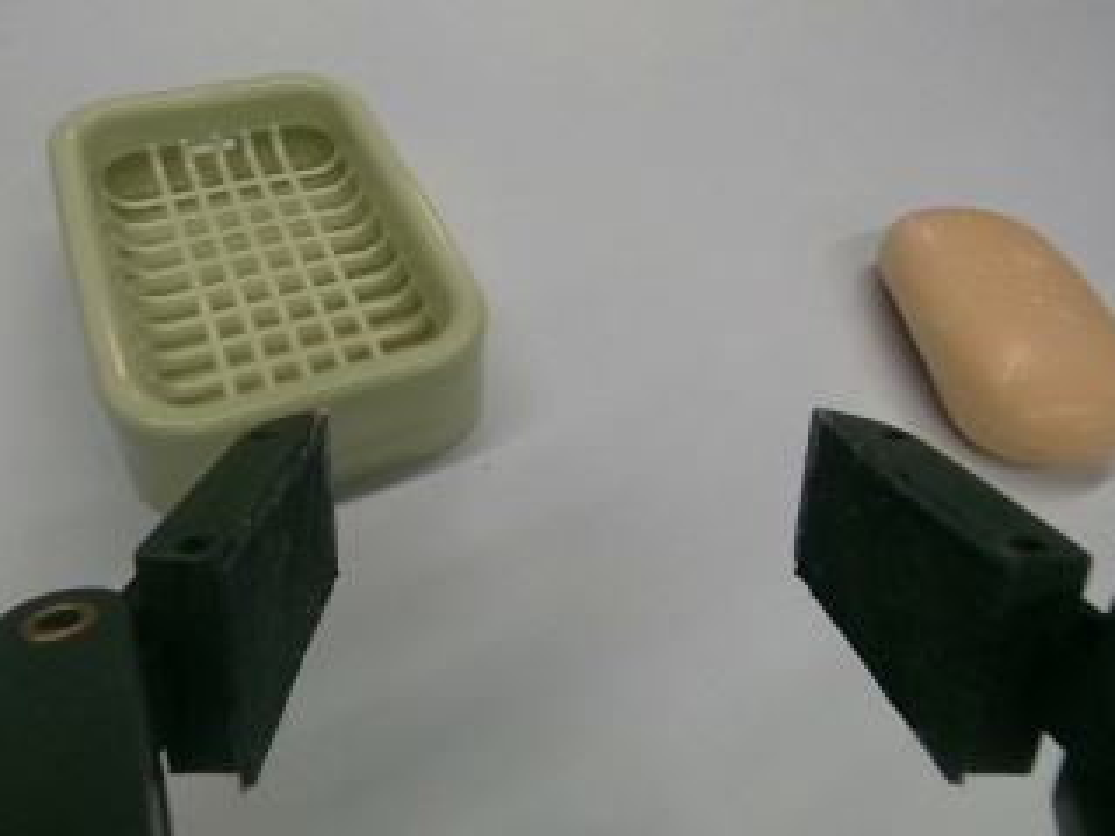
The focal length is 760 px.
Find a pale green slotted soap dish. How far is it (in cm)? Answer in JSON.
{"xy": [280, 297], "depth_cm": 18.9}
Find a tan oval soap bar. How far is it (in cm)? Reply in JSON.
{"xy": [1019, 336], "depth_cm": 19.5}
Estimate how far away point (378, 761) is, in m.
0.144
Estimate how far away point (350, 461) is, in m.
0.173
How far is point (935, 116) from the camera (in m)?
0.305
